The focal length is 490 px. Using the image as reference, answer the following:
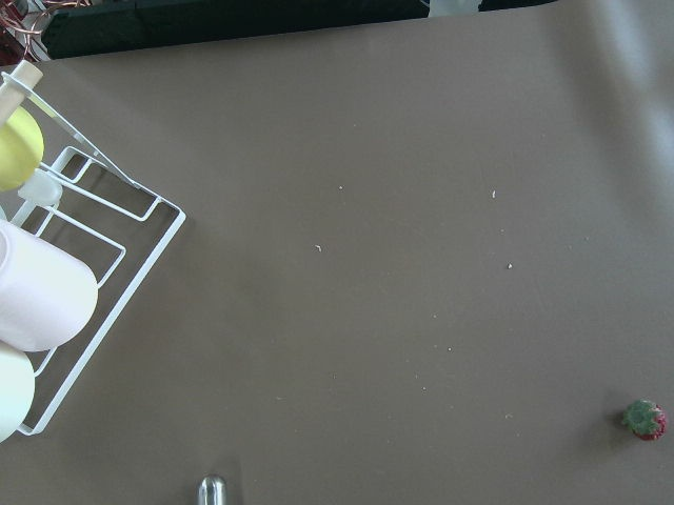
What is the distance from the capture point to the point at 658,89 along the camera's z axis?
1.634ft

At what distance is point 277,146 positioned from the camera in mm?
478

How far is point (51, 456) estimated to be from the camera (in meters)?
0.41

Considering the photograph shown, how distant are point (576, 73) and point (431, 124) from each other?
164 millimetres

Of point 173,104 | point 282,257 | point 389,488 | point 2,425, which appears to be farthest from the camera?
point 173,104

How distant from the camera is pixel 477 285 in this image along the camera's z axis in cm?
44.9

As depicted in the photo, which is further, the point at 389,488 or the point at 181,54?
the point at 181,54

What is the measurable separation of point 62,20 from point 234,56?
0.16 metres

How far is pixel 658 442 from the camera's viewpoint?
419 millimetres

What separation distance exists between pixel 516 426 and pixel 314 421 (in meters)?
0.17

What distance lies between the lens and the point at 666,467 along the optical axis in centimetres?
41.5

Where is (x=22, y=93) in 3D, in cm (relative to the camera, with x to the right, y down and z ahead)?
(-19.5, -10.1, 30.2)

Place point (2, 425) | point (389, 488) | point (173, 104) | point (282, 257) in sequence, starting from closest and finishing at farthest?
point (2, 425) < point (389, 488) < point (282, 257) < point (173, 104)

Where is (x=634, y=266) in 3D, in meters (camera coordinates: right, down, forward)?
(0.276, 0.011, 0.455)

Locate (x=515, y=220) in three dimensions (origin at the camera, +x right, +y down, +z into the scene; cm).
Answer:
(16.8, -3.3, 46.4)

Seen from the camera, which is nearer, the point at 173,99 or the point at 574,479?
the point at 574,479

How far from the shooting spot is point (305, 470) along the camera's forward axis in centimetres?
41.0

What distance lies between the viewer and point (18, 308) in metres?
0.30

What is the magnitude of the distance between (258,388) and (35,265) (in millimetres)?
202

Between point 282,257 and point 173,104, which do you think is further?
point 173,104

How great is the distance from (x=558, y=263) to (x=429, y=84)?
0.22 m

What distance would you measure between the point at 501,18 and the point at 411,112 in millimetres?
149

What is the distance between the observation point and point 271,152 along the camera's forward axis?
47.7 cm
